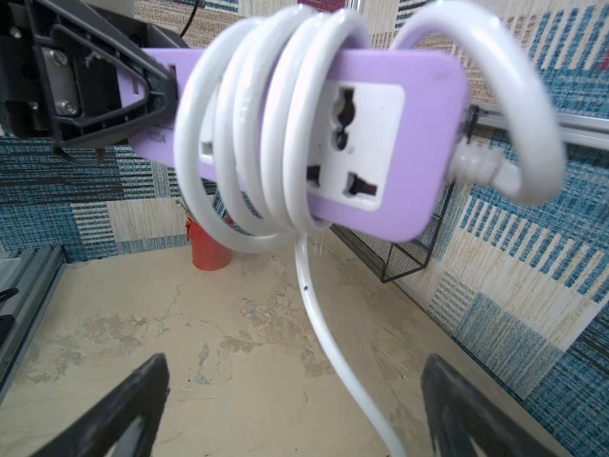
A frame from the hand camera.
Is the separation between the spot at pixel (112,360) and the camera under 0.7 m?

Yes.

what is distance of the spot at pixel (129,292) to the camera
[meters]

0.521

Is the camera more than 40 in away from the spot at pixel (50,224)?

No.

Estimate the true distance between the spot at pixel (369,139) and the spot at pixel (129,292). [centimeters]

60.4

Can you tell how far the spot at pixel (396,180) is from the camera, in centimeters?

7.3

